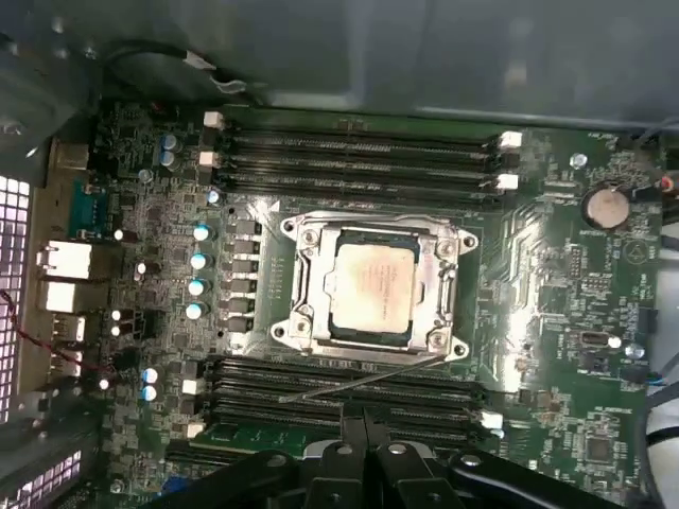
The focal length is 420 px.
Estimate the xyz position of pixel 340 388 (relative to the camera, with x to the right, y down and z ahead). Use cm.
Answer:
(0.1, 6.8, 22.4)

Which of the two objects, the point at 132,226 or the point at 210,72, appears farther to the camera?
the point at 132,226

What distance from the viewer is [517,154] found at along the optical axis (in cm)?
20.8

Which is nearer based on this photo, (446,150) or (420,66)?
(420,66)

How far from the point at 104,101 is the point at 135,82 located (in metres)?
0.043

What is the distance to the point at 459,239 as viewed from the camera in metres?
0.223

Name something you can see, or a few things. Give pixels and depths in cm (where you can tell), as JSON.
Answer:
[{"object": "thin wire lever", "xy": [340, 388]}, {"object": "cpu", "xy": [373, 290], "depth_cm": 21.8}, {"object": "motherboard", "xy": [552, 287], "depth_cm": 22.0}]

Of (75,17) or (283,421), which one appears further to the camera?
(283,421)

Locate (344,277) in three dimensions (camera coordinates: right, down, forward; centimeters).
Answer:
(0.3, 0.9, 22.0)

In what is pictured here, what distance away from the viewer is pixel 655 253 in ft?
0.712

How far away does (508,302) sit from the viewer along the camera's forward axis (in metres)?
0.221

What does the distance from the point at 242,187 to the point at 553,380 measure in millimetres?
195

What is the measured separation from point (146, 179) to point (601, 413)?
0.275m

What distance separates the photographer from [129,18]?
6.24 inches

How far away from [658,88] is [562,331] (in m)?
0.119

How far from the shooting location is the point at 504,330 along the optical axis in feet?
0.726

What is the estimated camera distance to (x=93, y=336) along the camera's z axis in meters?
0.227

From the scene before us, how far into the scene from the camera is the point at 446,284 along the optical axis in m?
0.218
